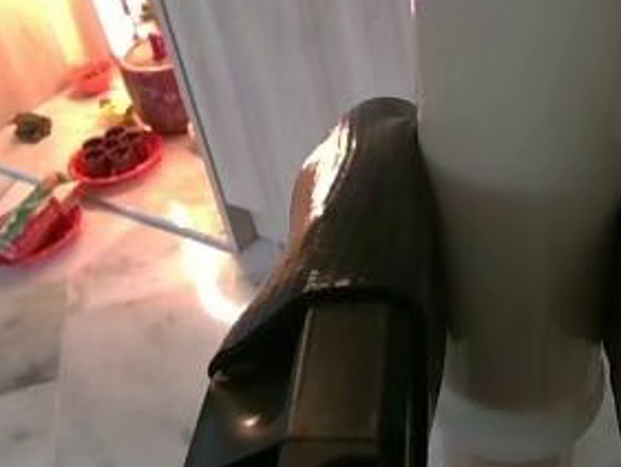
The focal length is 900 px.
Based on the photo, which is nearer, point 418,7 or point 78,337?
point 418,7

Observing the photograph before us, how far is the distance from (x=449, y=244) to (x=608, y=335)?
0.02 metres

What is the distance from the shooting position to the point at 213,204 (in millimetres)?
1470

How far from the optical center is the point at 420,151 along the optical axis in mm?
87

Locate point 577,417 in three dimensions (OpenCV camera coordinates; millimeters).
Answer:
(31, 21, 105)

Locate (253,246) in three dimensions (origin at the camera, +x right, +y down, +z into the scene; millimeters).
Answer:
(-81, 17, 1382)

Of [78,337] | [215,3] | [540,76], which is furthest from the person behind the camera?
[78,337]

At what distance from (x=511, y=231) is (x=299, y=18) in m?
0.94

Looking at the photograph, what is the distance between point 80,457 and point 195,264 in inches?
12.77

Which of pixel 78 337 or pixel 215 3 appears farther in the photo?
pixel 78 337

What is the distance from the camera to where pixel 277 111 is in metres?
1.12

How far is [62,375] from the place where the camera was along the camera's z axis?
1269mm

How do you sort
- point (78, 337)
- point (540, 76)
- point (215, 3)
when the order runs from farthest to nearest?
1. point (78, 337)
2. point (215, 3)
3. point (540, 76)

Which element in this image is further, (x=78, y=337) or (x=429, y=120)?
(x=78, y=337)

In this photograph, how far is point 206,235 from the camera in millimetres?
1418

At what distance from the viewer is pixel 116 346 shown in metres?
1.28

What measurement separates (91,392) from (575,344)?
119.0 centimetres

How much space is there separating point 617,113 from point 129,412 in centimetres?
116.1

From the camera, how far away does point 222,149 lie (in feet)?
4.08

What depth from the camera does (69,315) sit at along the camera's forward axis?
1.35m

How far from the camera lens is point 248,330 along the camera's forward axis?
75mm

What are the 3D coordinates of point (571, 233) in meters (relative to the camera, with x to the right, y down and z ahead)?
(0.025, 0.000, 0.085)

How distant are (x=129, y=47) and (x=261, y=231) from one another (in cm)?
61.8
